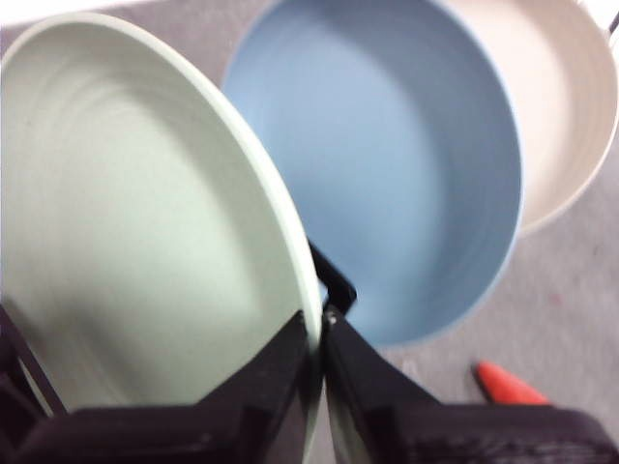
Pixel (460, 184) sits 9 in from the camera.
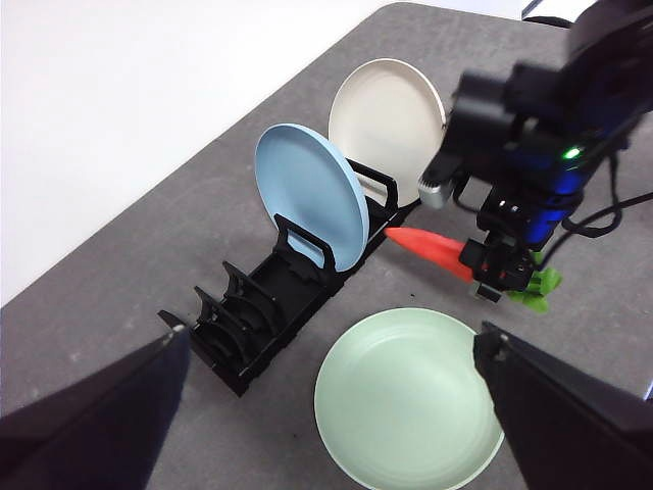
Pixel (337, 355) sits 21 in from the camera.
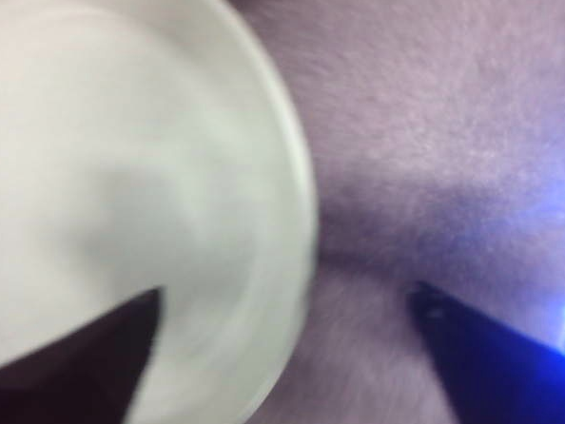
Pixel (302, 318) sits 6 in from the camera.
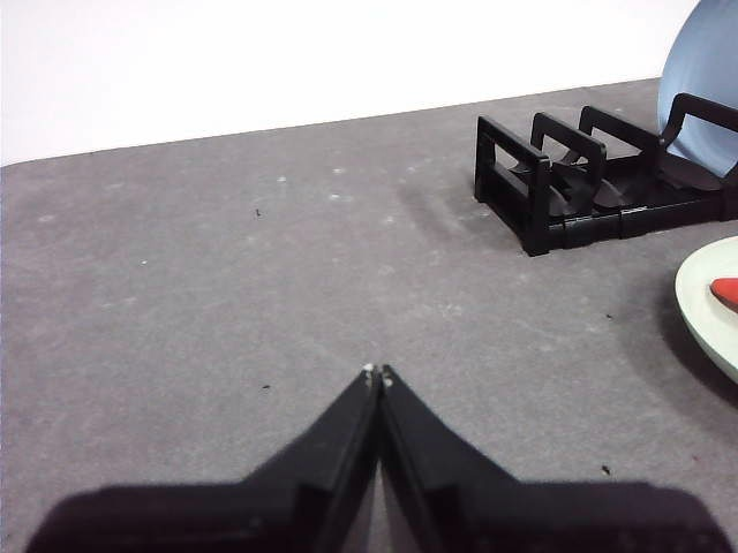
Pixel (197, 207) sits 20 in from the camera.
